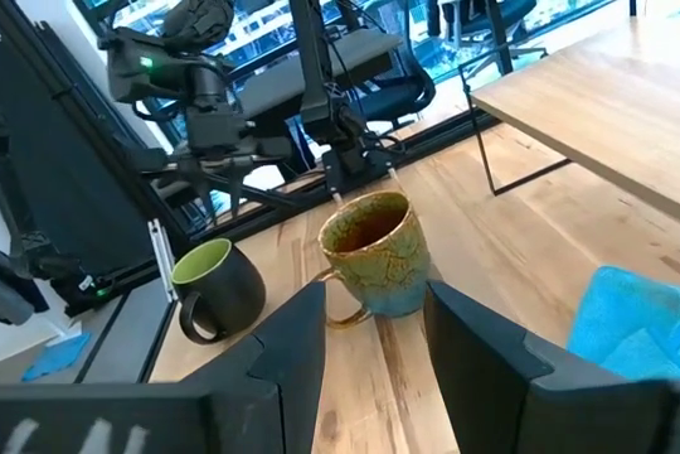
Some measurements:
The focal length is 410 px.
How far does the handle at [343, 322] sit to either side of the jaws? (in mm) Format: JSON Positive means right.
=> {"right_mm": -11}
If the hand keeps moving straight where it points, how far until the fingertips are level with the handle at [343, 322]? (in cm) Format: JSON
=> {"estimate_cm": 29.4}
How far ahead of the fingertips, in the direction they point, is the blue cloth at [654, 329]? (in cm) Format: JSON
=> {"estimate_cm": 15.4}
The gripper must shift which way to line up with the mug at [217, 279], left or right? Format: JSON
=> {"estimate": "left"}
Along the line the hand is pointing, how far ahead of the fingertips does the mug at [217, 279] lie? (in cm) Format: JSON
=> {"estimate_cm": 33.3}
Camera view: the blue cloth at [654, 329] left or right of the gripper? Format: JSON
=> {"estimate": "right"}
